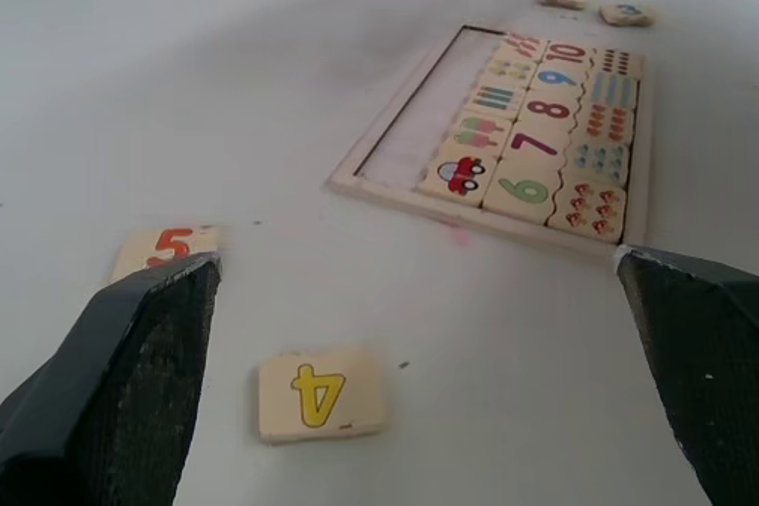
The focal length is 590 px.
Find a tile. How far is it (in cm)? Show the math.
Location: (326, 395)
Edge pixels: (259, 401), (382, 389)
Span in the image = sqrt((382 - 259)^2 + (401 - 389)^2) = 124 px
Actual span: about 3.5 cm
Depth = focal length * actual span / span in the image = 590 * 3.5 / 124 = 16.7 cm
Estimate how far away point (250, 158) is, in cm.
26.5
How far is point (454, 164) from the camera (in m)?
0.260
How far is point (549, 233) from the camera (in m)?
0.231
